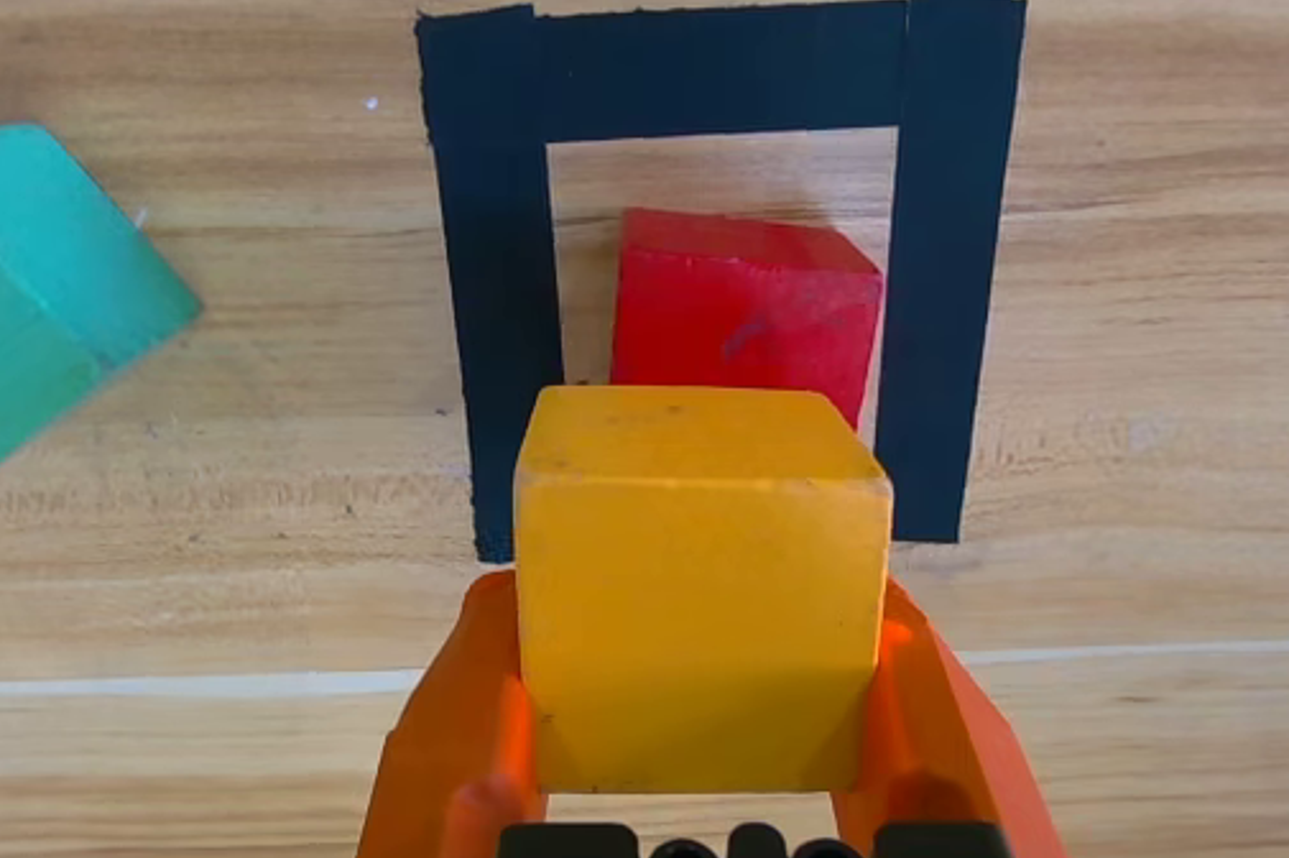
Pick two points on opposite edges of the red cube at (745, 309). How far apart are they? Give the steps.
Real span ≈ 3.9 cm
Edges: (618, 286), (874, 334)
Apparent span = √((874 − 618)² + (334 − 286)²) = 260 px
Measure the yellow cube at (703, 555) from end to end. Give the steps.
Real span ≈ 5.3 cm
Edges: (703, 389), (703, 790)
Apparent span = 790 − 389 = 401 px
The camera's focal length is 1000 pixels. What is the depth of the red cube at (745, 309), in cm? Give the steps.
Distance from the camera = focal length × real span ÷ apparent span = 1000 × 3.9 ÷ 260 = 15.0 cm
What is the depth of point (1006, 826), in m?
0.095
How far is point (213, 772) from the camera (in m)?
0.238
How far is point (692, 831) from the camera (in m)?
0.243
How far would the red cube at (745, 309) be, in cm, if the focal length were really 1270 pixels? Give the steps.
Distance from the camera = focal length × real span ÷ apparent span = 1270 × 3.9 ÷ 260 = 19.1 cm
